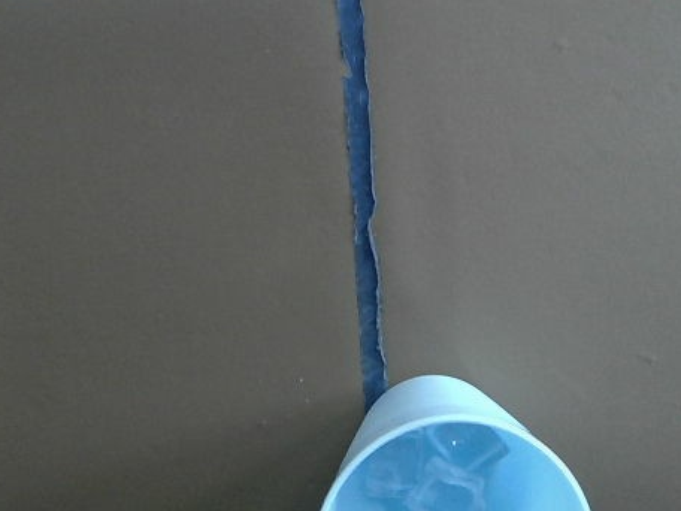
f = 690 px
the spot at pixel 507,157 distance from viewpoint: 0.26 m
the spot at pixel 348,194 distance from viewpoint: 0.26 m
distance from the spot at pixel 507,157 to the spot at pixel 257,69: 0.10 m
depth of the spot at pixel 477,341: 0.27 m
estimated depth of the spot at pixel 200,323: 0.27 m
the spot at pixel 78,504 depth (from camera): 0.28 m
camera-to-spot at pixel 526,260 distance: 0.26 m
